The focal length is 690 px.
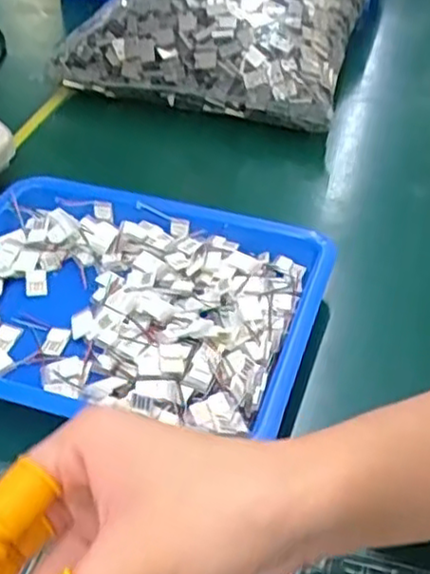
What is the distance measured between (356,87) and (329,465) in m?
0.46

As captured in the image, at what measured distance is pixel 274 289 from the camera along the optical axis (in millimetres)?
400

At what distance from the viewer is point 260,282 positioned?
1.314ft

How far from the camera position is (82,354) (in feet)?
1.21

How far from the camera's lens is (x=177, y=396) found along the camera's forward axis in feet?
1.13

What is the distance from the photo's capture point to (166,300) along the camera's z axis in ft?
1.28

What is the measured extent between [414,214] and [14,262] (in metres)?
0.27

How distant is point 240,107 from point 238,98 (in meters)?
0.01

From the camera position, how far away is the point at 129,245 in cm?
42.5

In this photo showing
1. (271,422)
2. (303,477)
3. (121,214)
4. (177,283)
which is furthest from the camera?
(121,214)

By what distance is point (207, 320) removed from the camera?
14.83 inches

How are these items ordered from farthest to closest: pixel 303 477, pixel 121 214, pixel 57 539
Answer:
pixel 121 214
pixel 57 539
pixel 303 477

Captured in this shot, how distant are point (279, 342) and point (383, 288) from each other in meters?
0.10

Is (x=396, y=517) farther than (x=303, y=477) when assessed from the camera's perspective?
Yes

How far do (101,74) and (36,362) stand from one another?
0.943 feet

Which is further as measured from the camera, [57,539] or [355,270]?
[355,270]

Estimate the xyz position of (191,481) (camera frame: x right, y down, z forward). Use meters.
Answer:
(-0.007, 0.060, 0.216)

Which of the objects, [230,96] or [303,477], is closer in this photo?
[303,477]

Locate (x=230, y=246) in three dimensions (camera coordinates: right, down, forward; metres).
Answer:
(0.009, -0.025, 0.423)

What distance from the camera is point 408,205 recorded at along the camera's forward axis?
1.582 ft

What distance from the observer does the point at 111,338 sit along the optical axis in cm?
37.3

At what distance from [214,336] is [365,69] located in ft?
1.30

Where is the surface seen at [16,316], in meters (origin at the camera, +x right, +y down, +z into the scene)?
(-0.110, 0.016, 0.390)
